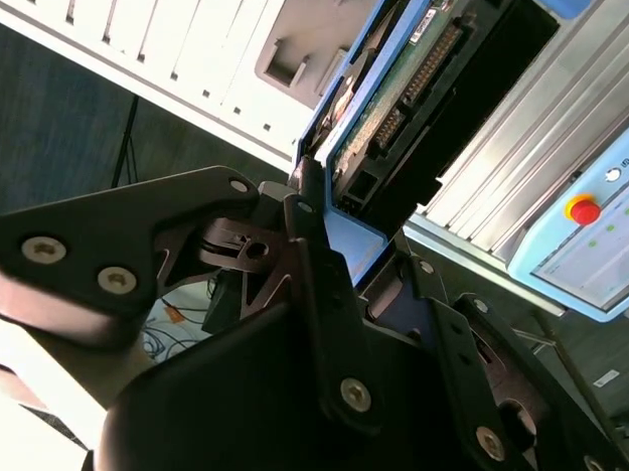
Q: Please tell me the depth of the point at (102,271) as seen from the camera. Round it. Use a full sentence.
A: Looking through the camera, the point at (102,271) is about 7 cm away.
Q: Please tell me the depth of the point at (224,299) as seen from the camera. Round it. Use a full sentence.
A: Looking through the camera, the point at (224,299) is about 123 cm away.
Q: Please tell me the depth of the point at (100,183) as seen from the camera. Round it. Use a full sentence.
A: Looking through the camera, the point at (100,183) is about 143 cm away.
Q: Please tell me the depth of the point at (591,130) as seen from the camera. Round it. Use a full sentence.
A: Looking through the camera, the point at (591,130) is about 47 cm away.
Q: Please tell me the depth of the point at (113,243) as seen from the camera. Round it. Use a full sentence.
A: Looking through the camera, the point at (113,243) is about 8 cm away.
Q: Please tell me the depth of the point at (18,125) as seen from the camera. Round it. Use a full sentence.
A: Looking through the camera, the point at (18,125) is about 133 cm away.
